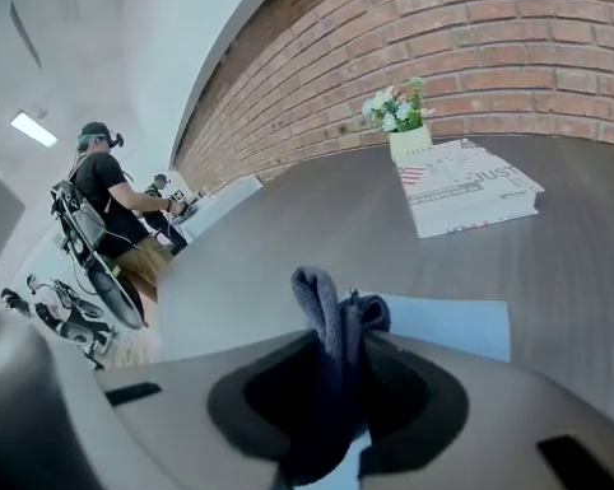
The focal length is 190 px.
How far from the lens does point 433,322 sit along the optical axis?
0.425 ft

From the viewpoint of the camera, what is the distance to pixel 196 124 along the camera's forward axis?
146.0 centimetres

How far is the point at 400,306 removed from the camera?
0.16 meters

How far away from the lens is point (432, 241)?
20.3 cm

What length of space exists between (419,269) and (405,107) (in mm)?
334

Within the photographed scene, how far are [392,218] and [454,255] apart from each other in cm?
11.5

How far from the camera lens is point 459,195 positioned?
0.19m

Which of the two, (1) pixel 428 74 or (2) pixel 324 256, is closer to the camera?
(2) pixel 324 256

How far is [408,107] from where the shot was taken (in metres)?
0.29

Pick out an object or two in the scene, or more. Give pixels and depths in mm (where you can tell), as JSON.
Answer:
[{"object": "person", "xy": [106, 209]}, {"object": "cloth", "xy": [329, 304], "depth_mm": 98}, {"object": "notebook", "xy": [451, 326], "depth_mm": 119}]

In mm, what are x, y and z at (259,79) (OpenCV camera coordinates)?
(-252, -764, 725)

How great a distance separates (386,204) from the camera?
0.31 m

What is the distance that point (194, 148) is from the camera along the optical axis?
1913mm

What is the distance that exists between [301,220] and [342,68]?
54.3 centimetres

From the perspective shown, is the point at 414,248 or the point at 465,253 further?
the point at 414,248

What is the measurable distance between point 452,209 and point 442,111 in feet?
1.41

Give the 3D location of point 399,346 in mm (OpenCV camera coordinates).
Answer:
(41, 47, 75)

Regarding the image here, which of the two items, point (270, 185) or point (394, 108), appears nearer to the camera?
point (394, 108)
